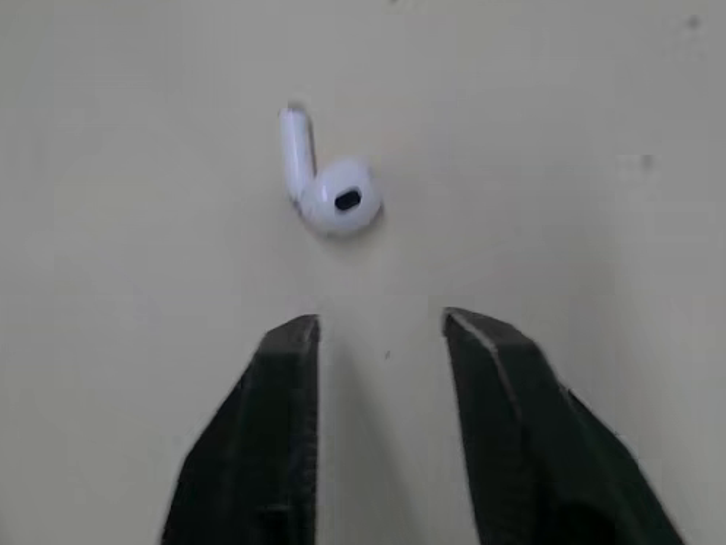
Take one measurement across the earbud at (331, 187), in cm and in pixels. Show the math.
Real span ≈ 3.3 cm
Endpoints: (284, 109), (358, 231)
Span in pixels = √((358 - 284)² + (231 - 109)²) = 143 px
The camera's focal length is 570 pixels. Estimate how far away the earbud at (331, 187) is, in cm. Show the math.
Depth = focal length · real span / span in pixels = 570 · 3.3 / 143 = 13.2 cm
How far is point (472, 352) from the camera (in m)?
0.08
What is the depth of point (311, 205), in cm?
12.4
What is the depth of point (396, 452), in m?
0.12
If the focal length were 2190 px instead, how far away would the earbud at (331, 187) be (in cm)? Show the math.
Depth = focal length · real span / span in pixels = 2190 · 3.3 / 143 = 50.5 cm
